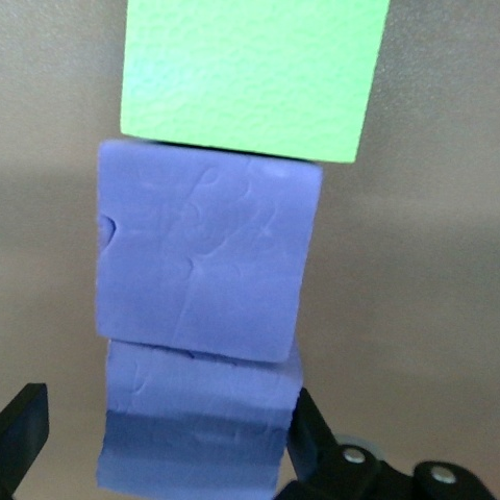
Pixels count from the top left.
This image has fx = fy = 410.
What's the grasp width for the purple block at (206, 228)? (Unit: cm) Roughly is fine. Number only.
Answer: 6
